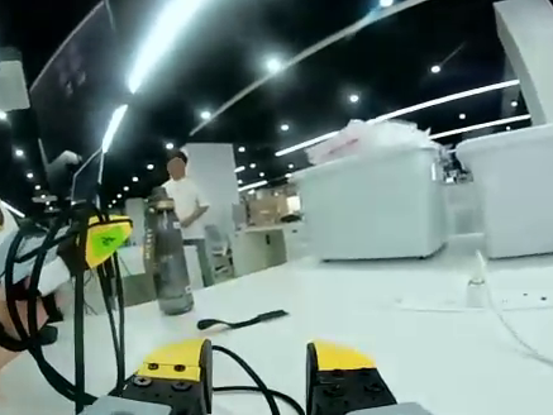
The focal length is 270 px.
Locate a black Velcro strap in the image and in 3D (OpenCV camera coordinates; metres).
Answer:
(241, 320), at (-0.057, 0.186, 0.409)

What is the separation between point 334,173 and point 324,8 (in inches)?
101.37

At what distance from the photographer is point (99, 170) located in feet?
2.056

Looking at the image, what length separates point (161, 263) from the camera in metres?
0.460

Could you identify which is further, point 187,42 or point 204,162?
point 204,162

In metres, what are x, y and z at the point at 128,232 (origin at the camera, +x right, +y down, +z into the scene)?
(-0.123, 0.020, 0.198)

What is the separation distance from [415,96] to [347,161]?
4.703 m

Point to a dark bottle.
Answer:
(172, 270)

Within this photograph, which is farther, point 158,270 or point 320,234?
point 320,234

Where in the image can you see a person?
(181, 194)

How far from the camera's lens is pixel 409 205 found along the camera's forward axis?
57.7cm

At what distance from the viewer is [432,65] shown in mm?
3180

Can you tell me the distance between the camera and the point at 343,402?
61mm

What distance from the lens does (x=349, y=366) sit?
0.080m

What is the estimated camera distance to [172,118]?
4.225 meters

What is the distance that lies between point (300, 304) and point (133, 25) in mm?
2722

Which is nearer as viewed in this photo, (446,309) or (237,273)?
(446,309)

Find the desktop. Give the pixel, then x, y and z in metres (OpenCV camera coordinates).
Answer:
(419,365), at (0.137, 0.148, 0.195)

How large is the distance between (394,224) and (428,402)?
0.514 meters

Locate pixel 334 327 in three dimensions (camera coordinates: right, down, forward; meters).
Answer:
(0.080, 0.161, 0.331)

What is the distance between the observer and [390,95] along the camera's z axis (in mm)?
4210
